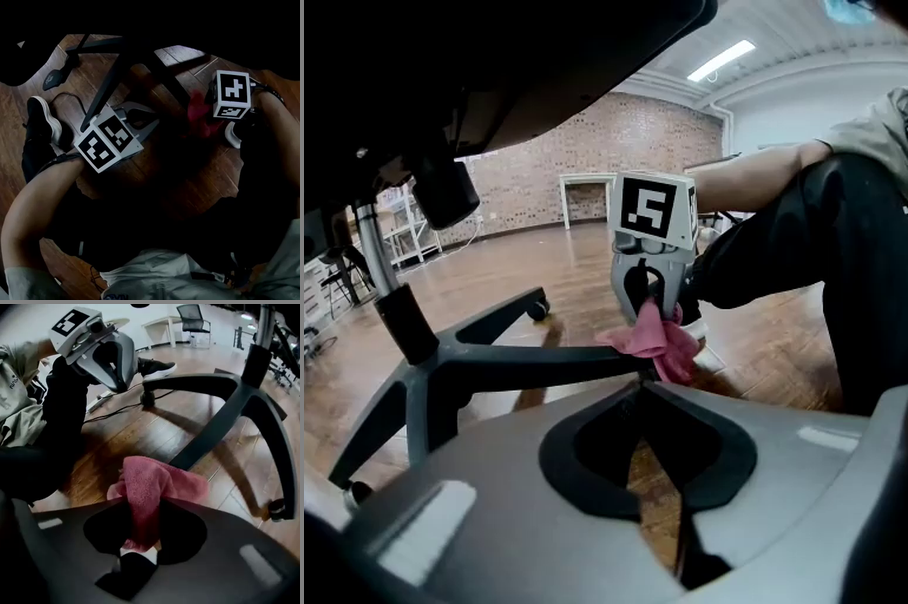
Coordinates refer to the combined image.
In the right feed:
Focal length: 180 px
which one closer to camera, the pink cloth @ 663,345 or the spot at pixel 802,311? That's the pink cloth @ 663,345.
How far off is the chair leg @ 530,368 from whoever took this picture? That's 18.9 centimetres.
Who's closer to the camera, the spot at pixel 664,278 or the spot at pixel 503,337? The closer one is the spot at pixel 664,278.
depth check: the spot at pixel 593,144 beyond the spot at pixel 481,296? yes
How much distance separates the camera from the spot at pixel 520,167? Approximately 240.6 centimetres.
